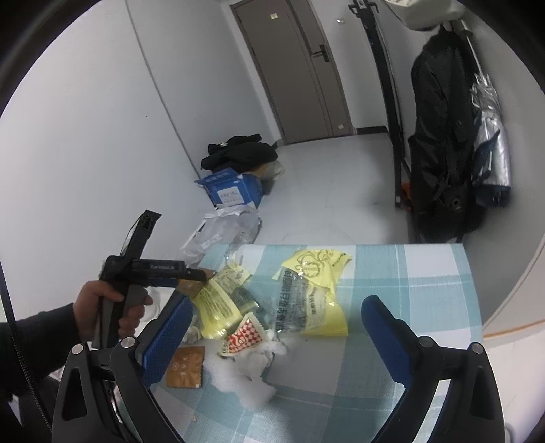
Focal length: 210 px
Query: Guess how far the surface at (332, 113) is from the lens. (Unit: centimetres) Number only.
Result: 194.9
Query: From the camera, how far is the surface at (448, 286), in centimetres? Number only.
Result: 18.3
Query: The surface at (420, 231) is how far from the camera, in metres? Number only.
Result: 0.428
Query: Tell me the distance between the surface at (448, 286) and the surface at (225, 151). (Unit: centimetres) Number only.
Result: 118.5
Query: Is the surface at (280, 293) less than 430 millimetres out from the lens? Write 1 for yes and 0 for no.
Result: 1
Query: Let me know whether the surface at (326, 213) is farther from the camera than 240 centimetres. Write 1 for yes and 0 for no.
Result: 0
